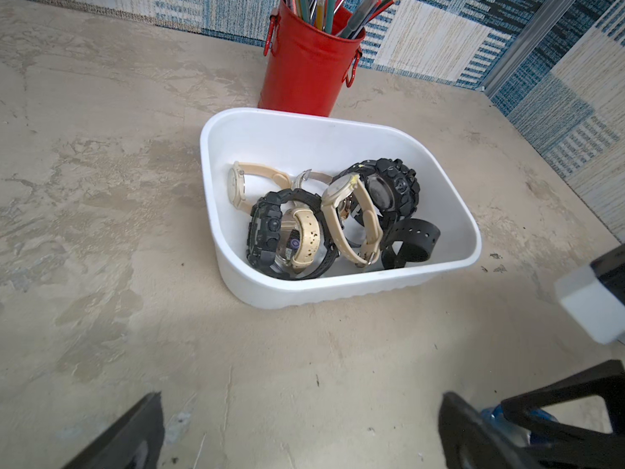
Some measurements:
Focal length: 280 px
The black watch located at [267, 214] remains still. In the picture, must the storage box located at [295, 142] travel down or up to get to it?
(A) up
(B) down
(B)
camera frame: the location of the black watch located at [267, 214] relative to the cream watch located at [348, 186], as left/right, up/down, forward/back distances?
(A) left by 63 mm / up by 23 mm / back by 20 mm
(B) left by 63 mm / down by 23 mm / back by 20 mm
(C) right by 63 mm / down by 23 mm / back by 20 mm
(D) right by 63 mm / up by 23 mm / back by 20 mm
(B)
